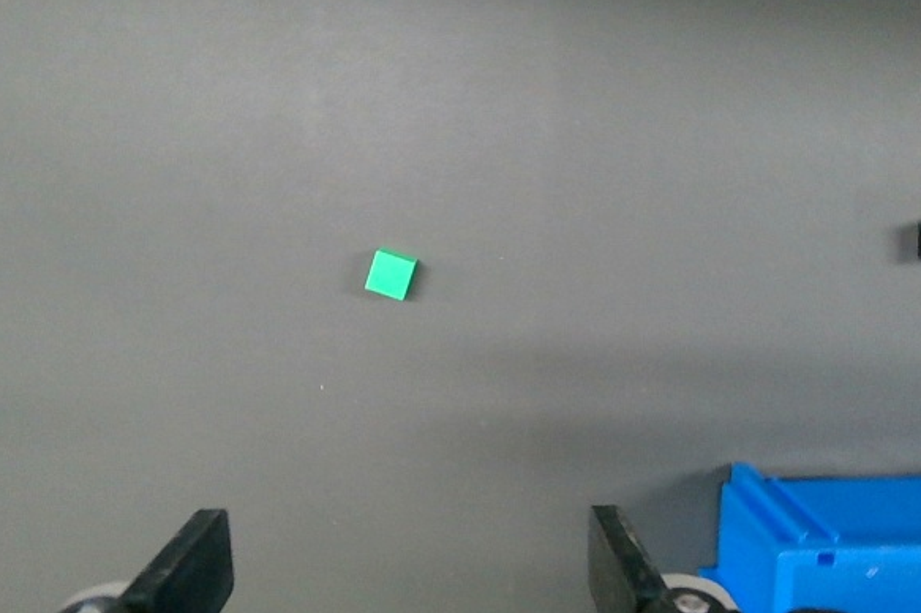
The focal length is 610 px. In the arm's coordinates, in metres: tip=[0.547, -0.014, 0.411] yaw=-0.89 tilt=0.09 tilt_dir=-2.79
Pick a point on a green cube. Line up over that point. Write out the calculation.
Green cube: at (390, 274)
Where the gripper would land: (452, 306)
Error right in the picture ≈ -0.052 m
Error up in the picture ≈ 0.036 m
Picture right, in the arm's axes = (cos(yaw), sin(yaw)) = (cos(-0.89), sin(-0.89)) = (0.629, -0.777)
Picture up, in the arm's axes = (-sin(yaw), cos(yaw)) = (0.777, 0.629)
Move = error right × picture right + error up × picture up = -0.052 × (0.629, -0.777) + 0.036 × (0.777, 0.629) = (-0.005, 0.063) m
New position = tip + move = (0.547, -0.014) + (-0.005, 0.063) = (0.542, 0.049) m
Distance to move = √((-0.005)² + 0.063²) = 0.063 m
Lined up before moving (within 0.02 m)? 0.063 ≥ 0.02, so no
